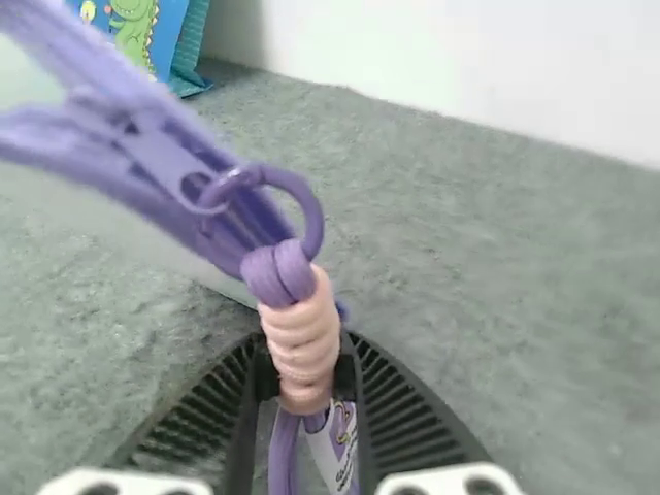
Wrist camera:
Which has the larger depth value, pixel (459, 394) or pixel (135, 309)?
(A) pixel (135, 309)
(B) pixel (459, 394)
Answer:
(A) pixel (135, 309)
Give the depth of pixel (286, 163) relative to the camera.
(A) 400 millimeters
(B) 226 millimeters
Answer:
(A) 400 millimeters
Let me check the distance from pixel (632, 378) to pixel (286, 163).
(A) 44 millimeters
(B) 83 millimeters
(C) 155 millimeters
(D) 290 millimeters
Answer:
(D) 290 millimeters
